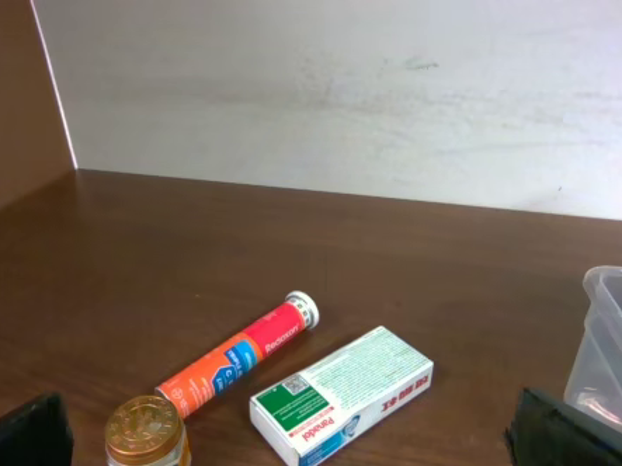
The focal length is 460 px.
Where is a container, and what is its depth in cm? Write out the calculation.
Position in the image: (211, 374)
Edges: (230, 339), (251, 368)
Span in the image = sqrt((251 - 230)^2 + (368 - 339)^2) = 36 px
True span: about 2.6 cm
Distance = focal length * true span / span in the image = 460 * 2.6 / 36 = 33.2 cm
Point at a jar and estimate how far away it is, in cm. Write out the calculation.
Position in the image: (148, 449)
Edges: (108, 459), (186, 441)
Span in the image = sqrt((186 - 108)^2 + (459 - 441)^2) = 80 px
True span: about 4.0 cm
Distance = focal length * true span / span in the image = 460 * 4.0 / 80 = 23.0 cm
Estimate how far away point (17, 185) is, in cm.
64.5
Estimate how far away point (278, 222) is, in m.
0.565
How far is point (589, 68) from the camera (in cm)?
49.1
